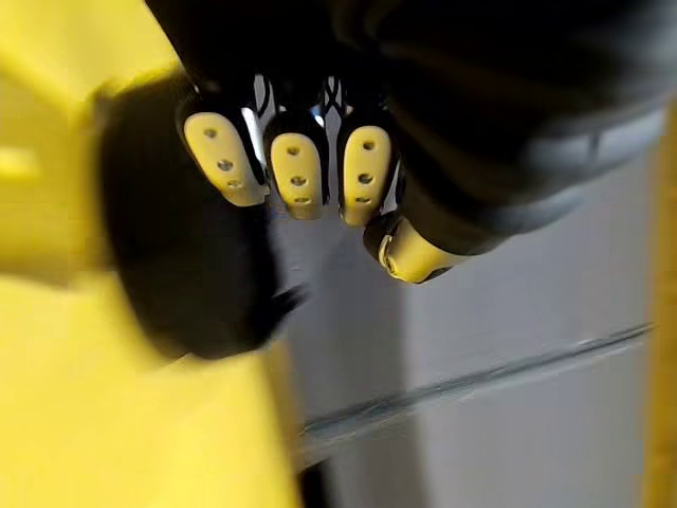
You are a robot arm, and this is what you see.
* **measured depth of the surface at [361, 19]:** 2.1 in.
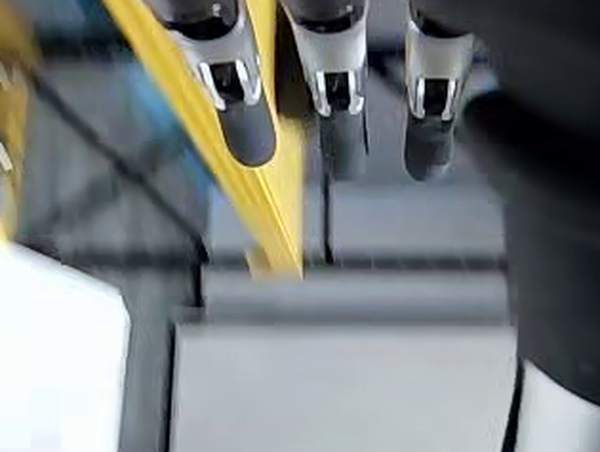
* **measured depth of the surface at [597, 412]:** 2.5 in.
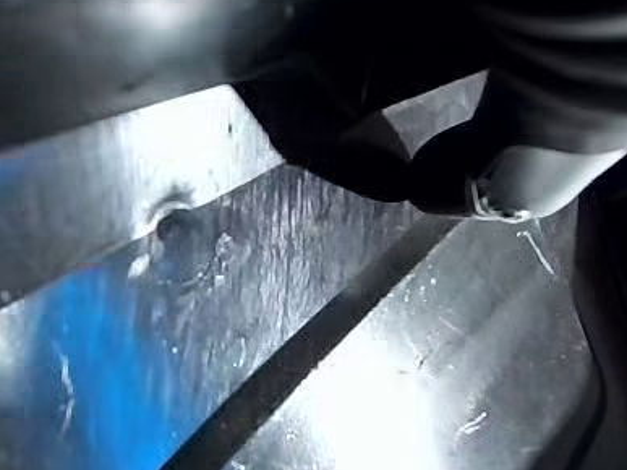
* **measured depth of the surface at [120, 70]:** 3.4 in.
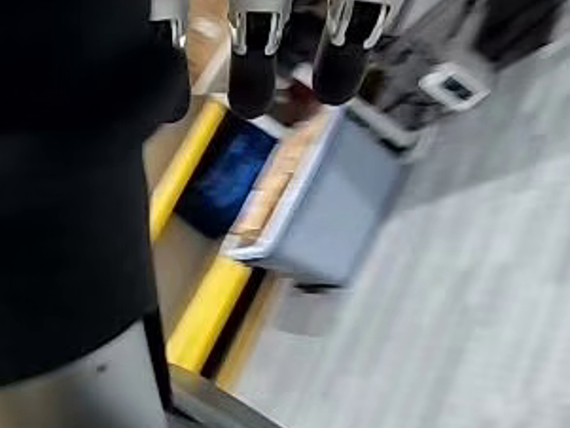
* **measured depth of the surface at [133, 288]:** 2.4 in.
